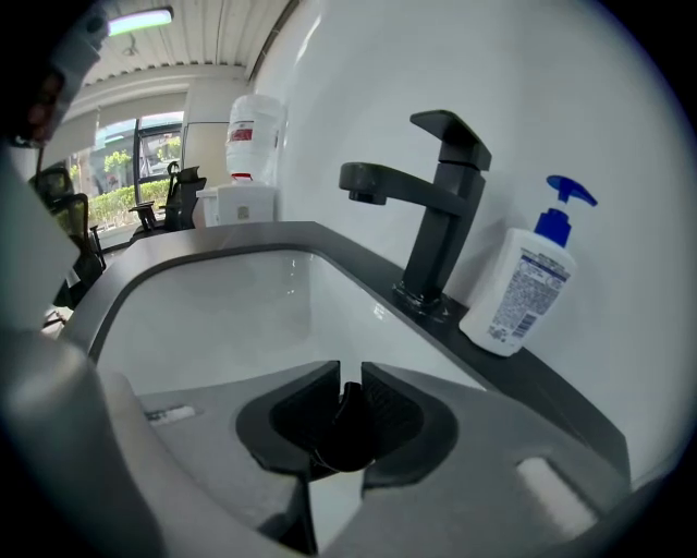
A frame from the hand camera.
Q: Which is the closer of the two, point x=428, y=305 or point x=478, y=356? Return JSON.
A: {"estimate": "point x=478, y=356"}
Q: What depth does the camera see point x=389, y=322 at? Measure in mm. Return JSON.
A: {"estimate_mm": 183}
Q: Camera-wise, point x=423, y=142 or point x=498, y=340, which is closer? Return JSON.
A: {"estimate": "point x=498, y=340"}
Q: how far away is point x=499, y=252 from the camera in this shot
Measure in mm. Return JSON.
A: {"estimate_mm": 161}
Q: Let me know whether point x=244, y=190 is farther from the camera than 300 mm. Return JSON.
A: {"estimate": true}
